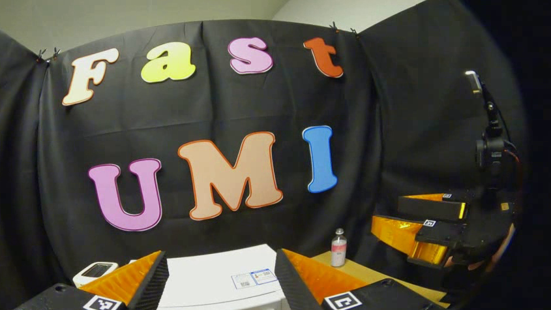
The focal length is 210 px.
Prompt: please estimate depth for the spot at pixel (298, 303)
Answer in meters.
Response: approx. 0.082 m

Prompt: Estimate the camera's range to the spot at pixel (383, 116). Answer in meters.
Response: approx. 0.934 m

Prompt: Compute the depth of the spot at pixel (161, 76) in camera coordinates. Answer in meters.
Response: approx. 0.672 m

Prompt: Compare the depth of the spot at pixel (240, 181) and the spot at pixel (259, 305); which is closer to the camera?
Response: the spot at pixel (259, 305)

Prompt: Estimate the distance that separates the spot at pixel (259, 305) and the spot at pixel (47, 199). Answer in meters.
Response: approx. 0.854 m

Prompt: Taking 1 m as the threshold, is the spot at pixel (190, 243) beyond it from the camera?
Response: no

Prompt: Not the pixel distance, the real one: how far is the spot at pixel (383, 116) from the spot at pixel (298, 303)? Answer in meters.
Response: approx. 1.051 m

Prompt: distance from camera to the spot at pixel (47, 199)? Answer in meters.
Response: approx. 0.407 m

